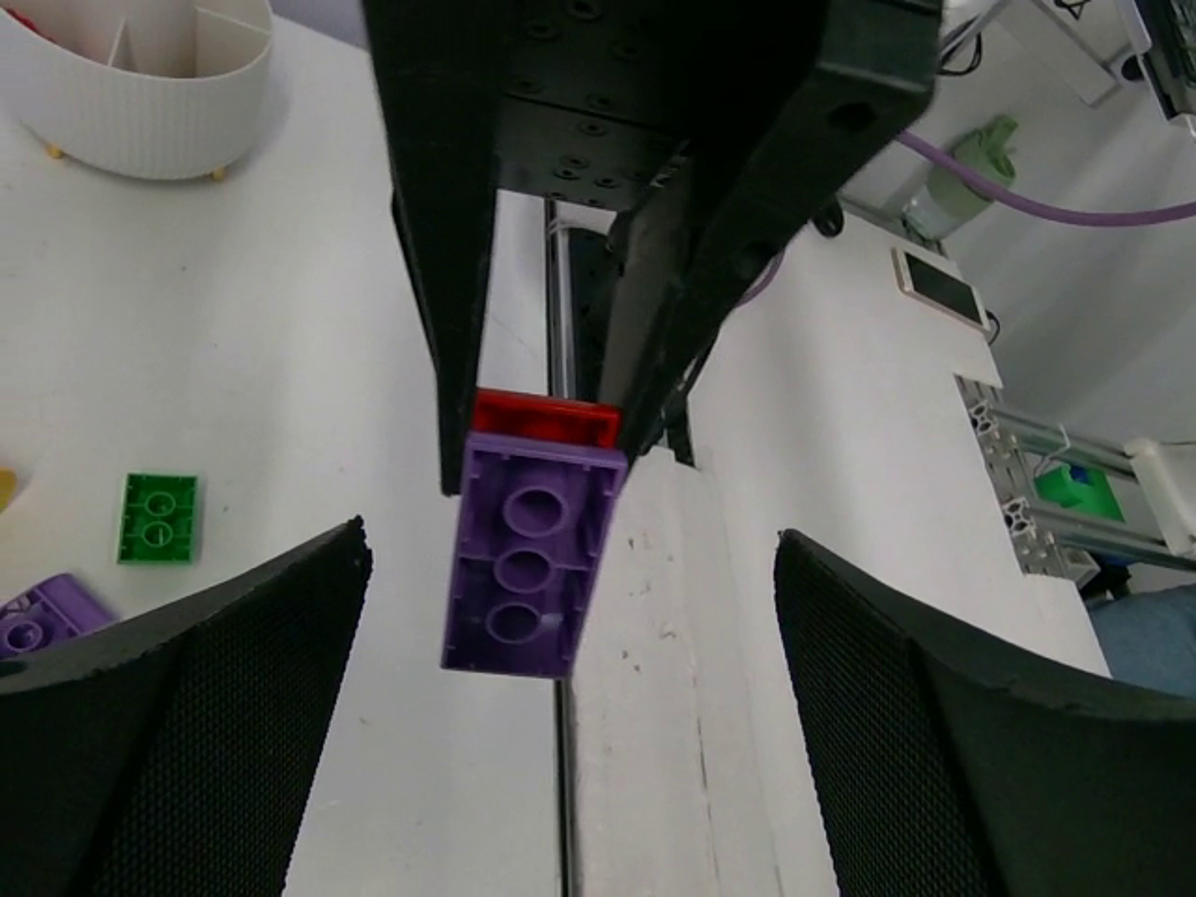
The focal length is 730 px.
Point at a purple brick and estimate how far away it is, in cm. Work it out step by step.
Pixel: (537, 499)
Endpoints: (456, 549), (599, 565)
Size in the image = √((599 − 456)² + (565 − 549)²) = 144 px
Actual size ≈ 3.1 cm
Depth = focal length × actual size / size in the image = 730 × 3.1 / 144 = 15.7 cm
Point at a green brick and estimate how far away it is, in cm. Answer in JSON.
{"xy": [159, 518], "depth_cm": 36.2}
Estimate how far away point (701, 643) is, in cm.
50.9
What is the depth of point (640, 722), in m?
0.449
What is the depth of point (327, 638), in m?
0.129
